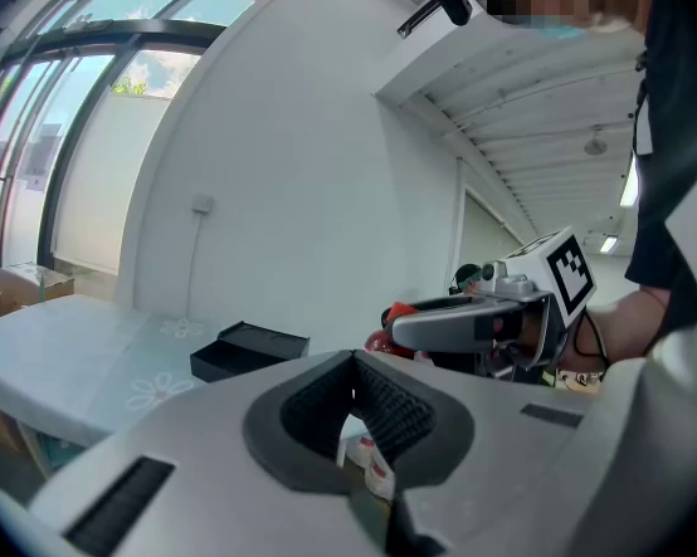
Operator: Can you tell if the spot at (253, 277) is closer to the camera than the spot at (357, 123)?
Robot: yes
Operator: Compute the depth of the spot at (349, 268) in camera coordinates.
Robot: 116.8 centimeters
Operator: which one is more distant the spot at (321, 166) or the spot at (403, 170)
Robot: the spot at (403, 170)
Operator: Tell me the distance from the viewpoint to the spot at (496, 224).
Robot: 255.3 centimeters
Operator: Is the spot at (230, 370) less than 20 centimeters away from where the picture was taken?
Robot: no
